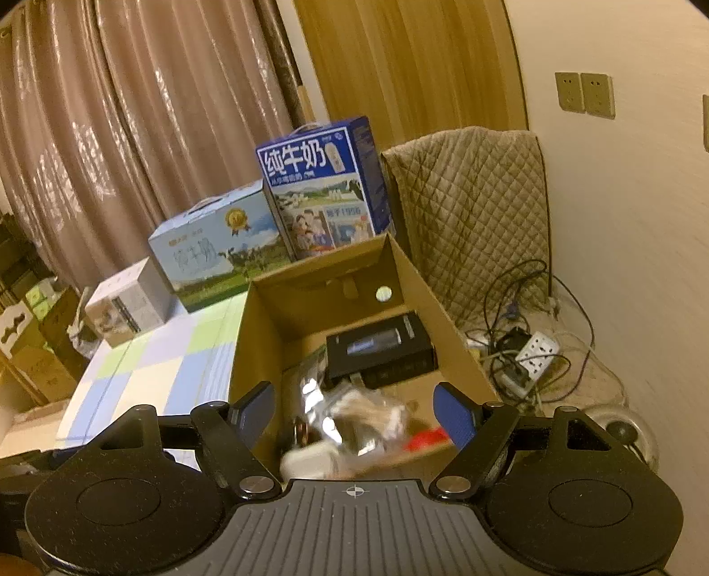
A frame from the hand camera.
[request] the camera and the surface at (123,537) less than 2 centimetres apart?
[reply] no
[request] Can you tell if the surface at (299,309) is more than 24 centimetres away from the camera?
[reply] yes
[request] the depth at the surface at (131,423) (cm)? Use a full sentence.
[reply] The depth of the surface at (131,423) is 6.8 centimetres.
